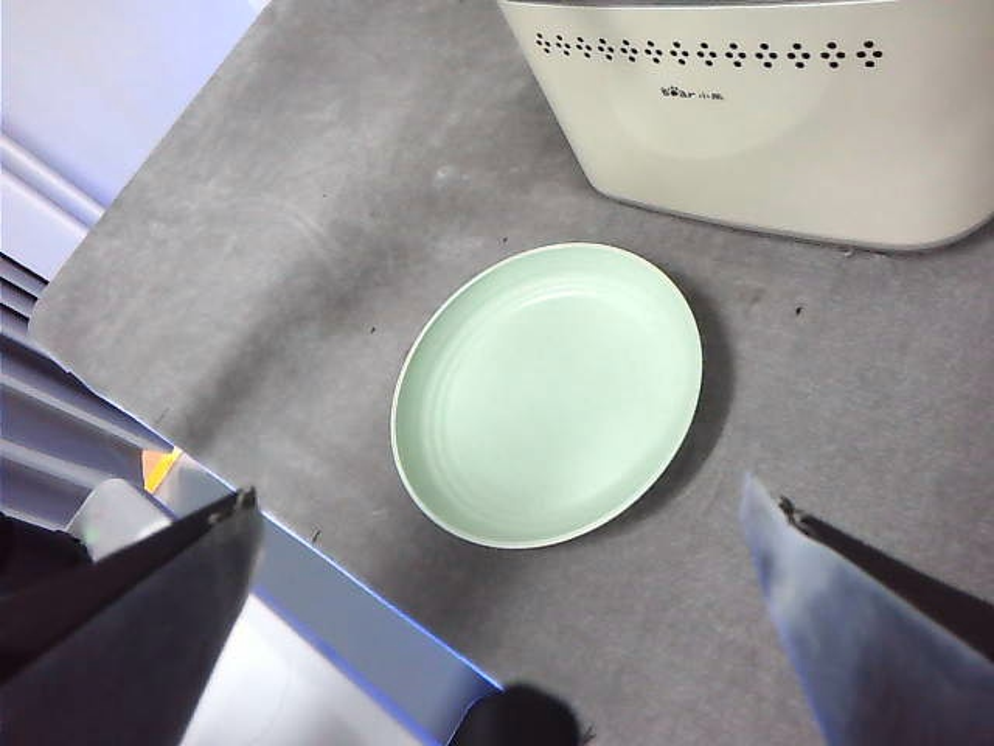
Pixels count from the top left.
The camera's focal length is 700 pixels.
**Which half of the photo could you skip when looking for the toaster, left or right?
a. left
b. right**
a

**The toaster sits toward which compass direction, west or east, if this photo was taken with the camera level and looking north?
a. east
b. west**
a

